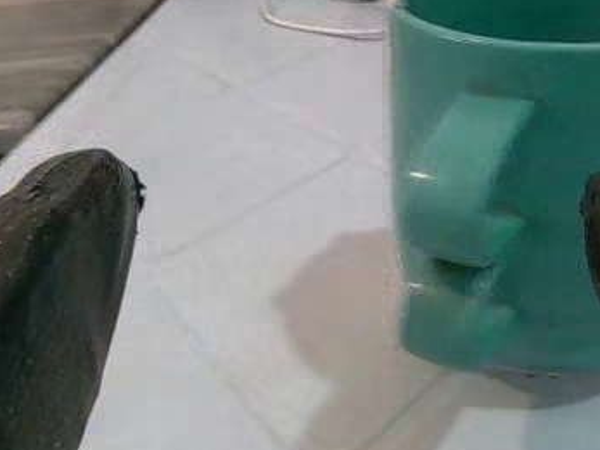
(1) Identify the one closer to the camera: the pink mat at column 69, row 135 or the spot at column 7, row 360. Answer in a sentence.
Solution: I can't spot any pink mat.
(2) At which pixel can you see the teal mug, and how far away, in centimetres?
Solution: column 559, row 149, 14.1 centimetres
